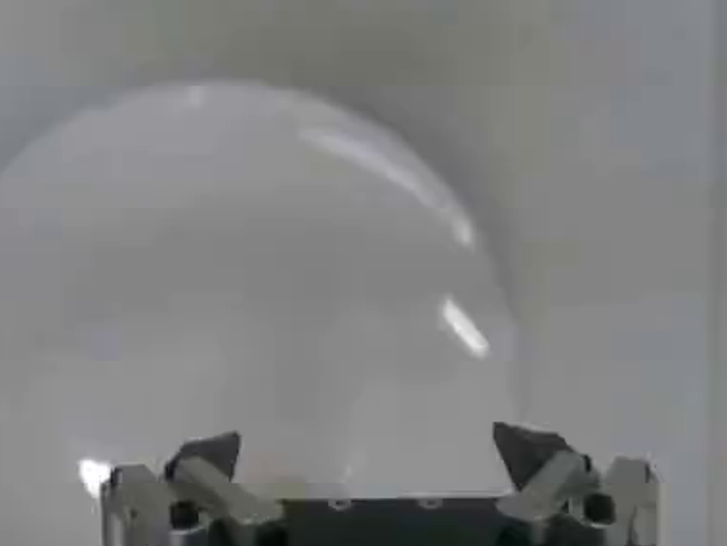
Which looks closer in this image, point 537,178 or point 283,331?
point 283,331

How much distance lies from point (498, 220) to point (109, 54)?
0.24m

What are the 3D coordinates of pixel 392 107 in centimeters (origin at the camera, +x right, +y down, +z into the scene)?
(1.6, -9.4, 36.2)

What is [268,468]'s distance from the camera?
13.51 inches

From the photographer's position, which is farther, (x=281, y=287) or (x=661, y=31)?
(x=661, y=31)

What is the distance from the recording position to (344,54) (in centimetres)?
35.6

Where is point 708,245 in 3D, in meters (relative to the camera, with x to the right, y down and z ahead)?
(0.221, -0.017, 0.406)

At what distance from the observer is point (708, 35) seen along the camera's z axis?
406 millimetres

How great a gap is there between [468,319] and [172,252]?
170 millimetres

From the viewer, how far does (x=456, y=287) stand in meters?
0.36

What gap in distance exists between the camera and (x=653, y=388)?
39.5cm

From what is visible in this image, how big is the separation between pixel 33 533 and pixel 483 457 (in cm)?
25.3

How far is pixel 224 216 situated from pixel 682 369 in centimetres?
30.1

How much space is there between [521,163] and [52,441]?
1.009ft

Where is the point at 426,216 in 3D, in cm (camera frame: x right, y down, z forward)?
(3.5, -3.1, 35.1)

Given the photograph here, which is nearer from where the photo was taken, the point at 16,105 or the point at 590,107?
the point at 16,105

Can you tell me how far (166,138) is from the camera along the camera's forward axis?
0.32 meters

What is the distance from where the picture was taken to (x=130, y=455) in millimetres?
328

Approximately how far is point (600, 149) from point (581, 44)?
6.5 cm

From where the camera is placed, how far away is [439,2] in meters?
0.37

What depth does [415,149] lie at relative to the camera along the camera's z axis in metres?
0.36
